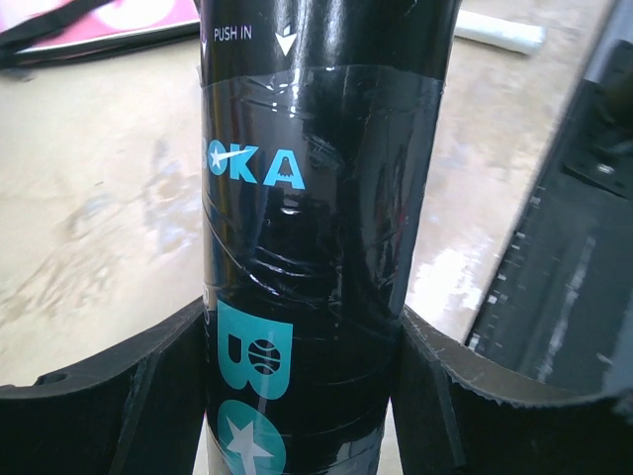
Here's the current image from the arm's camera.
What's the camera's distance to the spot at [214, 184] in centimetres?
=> Roughly 9.3 cm.
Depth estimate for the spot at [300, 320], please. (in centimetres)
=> Roughly 9.0 cm.
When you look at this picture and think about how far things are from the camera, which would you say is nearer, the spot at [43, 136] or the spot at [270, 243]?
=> The spot at [270, 243].
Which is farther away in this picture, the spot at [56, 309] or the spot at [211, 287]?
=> The spot at [56, 309].
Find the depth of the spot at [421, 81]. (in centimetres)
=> Roughly 8.4 cm.
